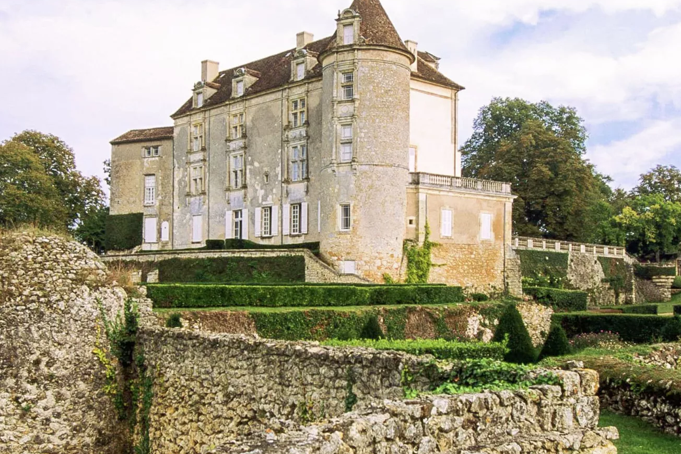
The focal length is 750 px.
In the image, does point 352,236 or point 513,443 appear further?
point 352,236

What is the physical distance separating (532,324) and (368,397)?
27747mm

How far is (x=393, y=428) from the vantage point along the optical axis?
568 cm

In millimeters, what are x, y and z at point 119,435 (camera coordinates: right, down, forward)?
(-3788, 3578, 12719)

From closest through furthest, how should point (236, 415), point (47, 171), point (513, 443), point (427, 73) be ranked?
1. point (513, 443)
2. point (236, 415)
3. point (427, 73)
4. point (47, 171)

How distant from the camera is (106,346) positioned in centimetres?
1259

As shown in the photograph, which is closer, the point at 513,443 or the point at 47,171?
the point at 513,443

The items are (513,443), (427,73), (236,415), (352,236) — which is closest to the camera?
(513,443)

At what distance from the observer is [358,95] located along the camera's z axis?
133 feet

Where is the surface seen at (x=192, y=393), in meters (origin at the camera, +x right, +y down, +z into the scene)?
(-2.22, 2.49, 11.14)

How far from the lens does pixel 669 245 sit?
65.3m

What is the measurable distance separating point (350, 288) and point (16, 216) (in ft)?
104

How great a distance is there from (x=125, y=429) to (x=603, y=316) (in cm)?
2300

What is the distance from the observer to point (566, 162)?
57.7 m

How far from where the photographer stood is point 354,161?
40504 mm

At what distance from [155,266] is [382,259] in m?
12.5

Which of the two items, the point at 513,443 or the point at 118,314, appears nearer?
the point at 513,443

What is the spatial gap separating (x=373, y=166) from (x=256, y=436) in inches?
1402

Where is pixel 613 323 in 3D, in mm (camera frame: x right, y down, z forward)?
(11003, 3888, 30075)

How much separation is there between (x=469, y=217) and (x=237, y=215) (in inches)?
609

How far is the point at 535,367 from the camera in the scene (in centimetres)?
855

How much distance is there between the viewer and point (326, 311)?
23.0 meters

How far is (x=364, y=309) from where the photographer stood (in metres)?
25.5
